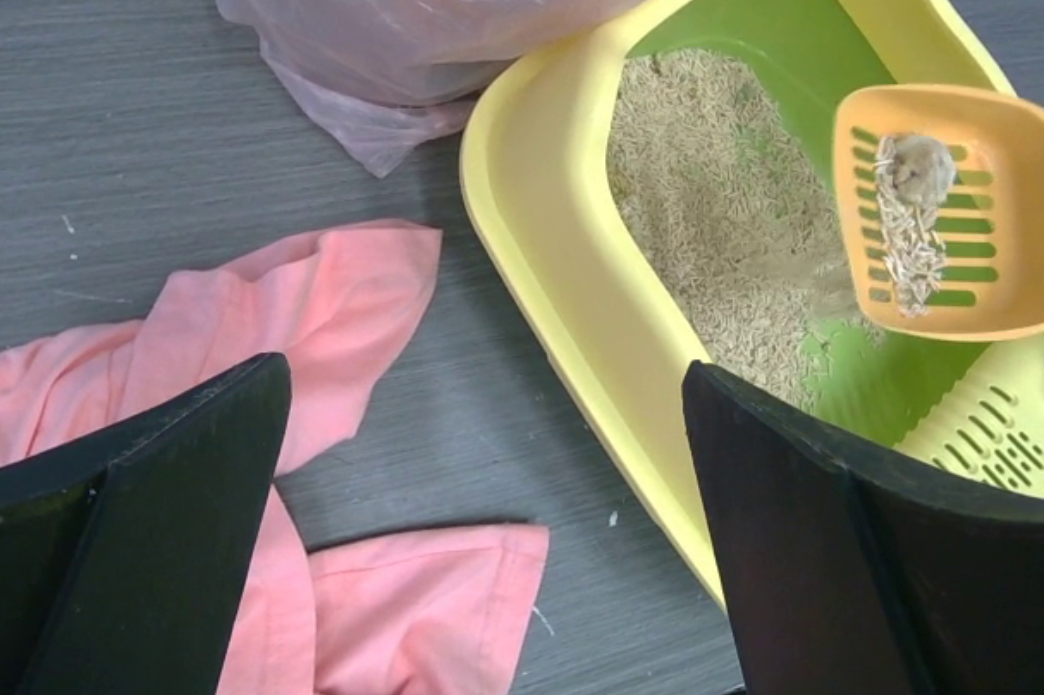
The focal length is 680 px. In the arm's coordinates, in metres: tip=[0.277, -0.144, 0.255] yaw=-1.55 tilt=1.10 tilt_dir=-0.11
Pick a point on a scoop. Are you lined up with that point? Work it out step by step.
Scoop: pixel (988, 222)
Spot straight below the gripper: (379, 406)
Gap right in the image ≈ 0.251 m
Gap up in the image ≈ 0.080 m
Image right, in the arm's axes = (cos(yaw), sin(yaw)) = (cos(-1.55), sin(-1.55)) = (0.021, -1.000)
Image up, in the arm's axes = (-sin(yaw), cos(yaw)) = (1.000, 0.021)
Move = gap right × image right + gap up × image up = 0.251 × (0.021, -1.000) + 0.080 × (1.000, 0.021) = (0.085, -0.249) m
Target = tip + move = (0.277, -0.144) + (0.085, -0.249) = (0.362, -0.393) m
Distance to move = √(0.085² + (-0.249)²) = 0.263 m
Lined up (within 0.02 m)? 0.263 ≥ 0.02, so no
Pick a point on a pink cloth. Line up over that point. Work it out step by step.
Pink cloth: pixel (399, 618)
Spot straight below the gripper: (379, 406)
Gap right in the image ≈ 0.014 m
Gap up in the image ≈ -0.108 m
Image right, in the arm's axes = (cos(yaw), sin(yaw)) = (cos(-1.55), sin(-1.55)) = (0.021, -1.000)
Image up, in the arm's axes = (-sin(yaw), cos(yaw)) = (1.000, 0.021)
Move = gap right × image right + gap up × image up = 0.014 × (0.021, -1.000) + (-0.108) × (1.000, 0.021) = (-0.108, -0.016) m
Target = tip + move = (0.277, -0.144) + (-0.108, -0.016) = (0.169, -0.160) m
Distance to move = √((-0.108)² + (-0.016)²) = 0.109 m
Lined up already (within 0.02 m)? 0.109 ≥ 0.02, so no
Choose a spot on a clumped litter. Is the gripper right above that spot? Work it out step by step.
Clumped litter: pixel (915, 169)
Spot straight below the gripper: (379, 406)
Gap right in the image ≈ 0.205 m
Gap up in the image ≈ 0.098 m
Image right, in the arm's axes = (cos(yaw), sin(yaw)) = (cos(-1.55), sin(-1.55)) = (0.021, -1.000)
Image up, in the arm's axes = (-sin(yaw), cos(yaw)) = (1.000, 0.021)
Move = gap right × image right + gap up × image up = 0.205 × (0.021, -1.000) + 0.098 × (1.000, 0.021) = (0.102, -0.203) m
Target = tip + move = (0.277, -0.144) + (0.102, -0.203) = (0.379, -0.347) m
Distance to move = √(0.102² + (-0.203)²) = 0.227 m
Lined up (within 0.02 m)? 0.227 ≥ 0.02, so no
